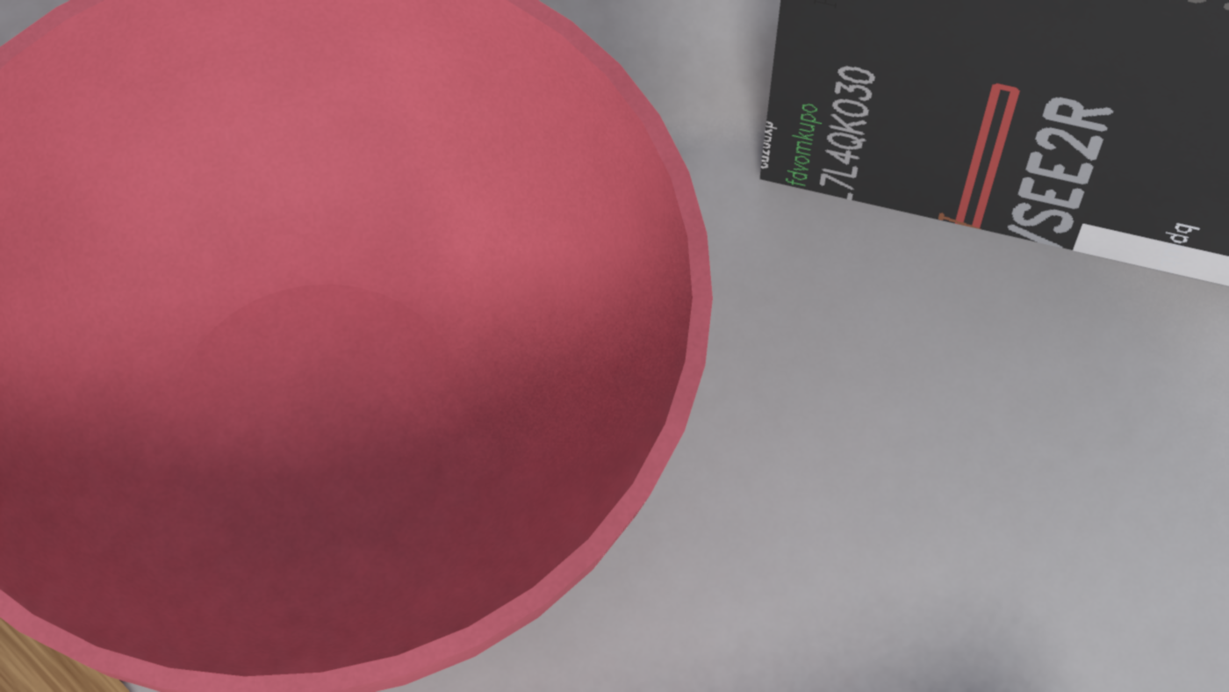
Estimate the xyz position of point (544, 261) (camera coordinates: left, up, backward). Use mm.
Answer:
(12, 14, -388)

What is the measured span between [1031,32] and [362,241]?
12.0cm

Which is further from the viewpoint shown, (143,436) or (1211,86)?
(143,436)

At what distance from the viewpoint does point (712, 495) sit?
386 millimetres

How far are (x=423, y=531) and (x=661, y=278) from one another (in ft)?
0.189

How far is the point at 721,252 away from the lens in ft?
1.332

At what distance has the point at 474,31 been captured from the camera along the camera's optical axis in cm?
37.8

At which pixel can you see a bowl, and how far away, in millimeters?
[327,332], 394 millimeters

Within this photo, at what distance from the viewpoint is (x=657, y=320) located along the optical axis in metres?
0.363

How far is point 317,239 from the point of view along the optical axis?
401 millimetres

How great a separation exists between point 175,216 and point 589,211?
0.072 metres

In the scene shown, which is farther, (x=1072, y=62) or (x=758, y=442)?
(x=758, y=442)

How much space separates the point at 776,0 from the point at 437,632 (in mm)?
143

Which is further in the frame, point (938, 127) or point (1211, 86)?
point (938, 127)

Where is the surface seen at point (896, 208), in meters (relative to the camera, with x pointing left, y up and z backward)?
(-0.049, 0.024, -0.408)

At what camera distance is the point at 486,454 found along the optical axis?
1.259 feet

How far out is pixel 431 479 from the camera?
382 millimetres

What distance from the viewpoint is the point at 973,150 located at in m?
0.386
